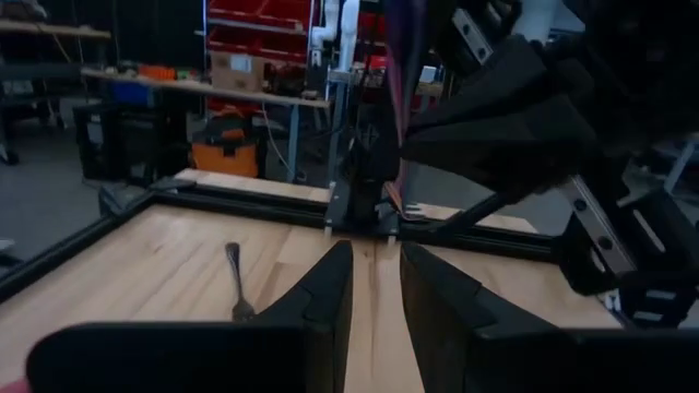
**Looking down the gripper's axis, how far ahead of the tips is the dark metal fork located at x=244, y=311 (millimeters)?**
Along where the gripper points, the separation between its tips and the dark metal fork located at x=244, y=311 is 231 mm.

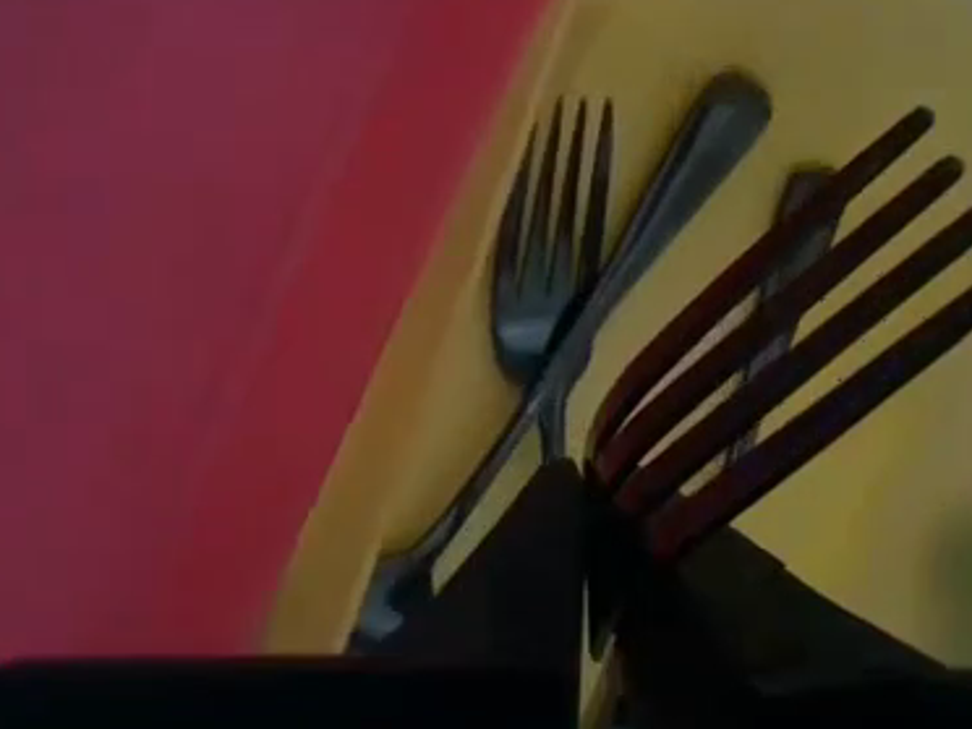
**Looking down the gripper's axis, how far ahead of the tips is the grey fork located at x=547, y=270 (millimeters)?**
Along where the gripper points, the separation between its tips and the grey fork located at x=547, y=270 is 103 mm.

